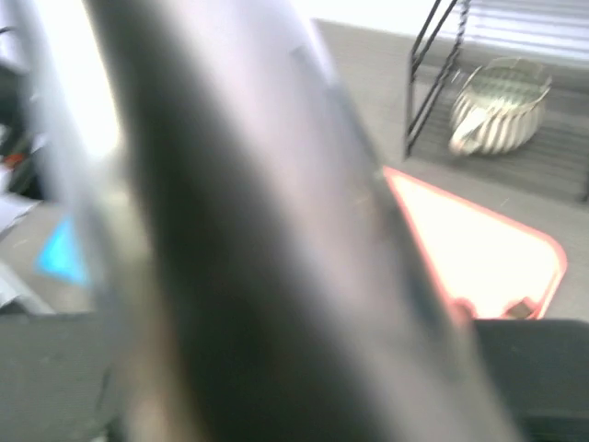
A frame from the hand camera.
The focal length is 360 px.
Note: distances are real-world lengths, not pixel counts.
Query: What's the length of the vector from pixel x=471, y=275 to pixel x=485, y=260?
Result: Approx. 2.5 centimeters
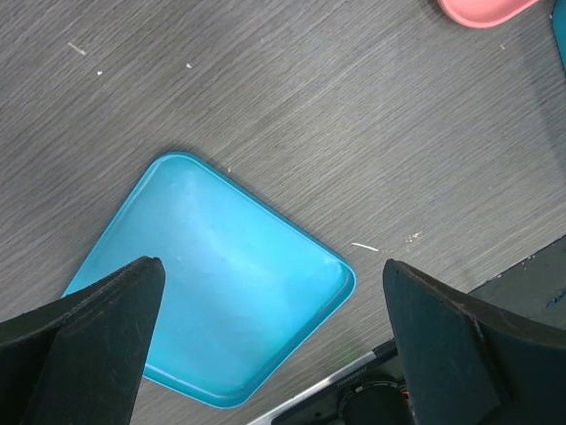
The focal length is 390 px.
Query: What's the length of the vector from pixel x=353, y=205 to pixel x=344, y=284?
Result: Approx. 7.1 centimeters
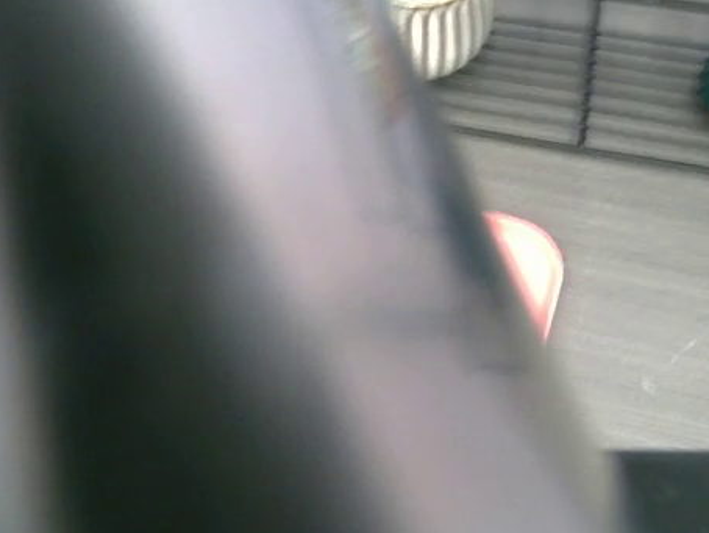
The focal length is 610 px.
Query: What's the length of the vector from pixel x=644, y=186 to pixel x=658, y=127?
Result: Approx. 4.8 centimeters
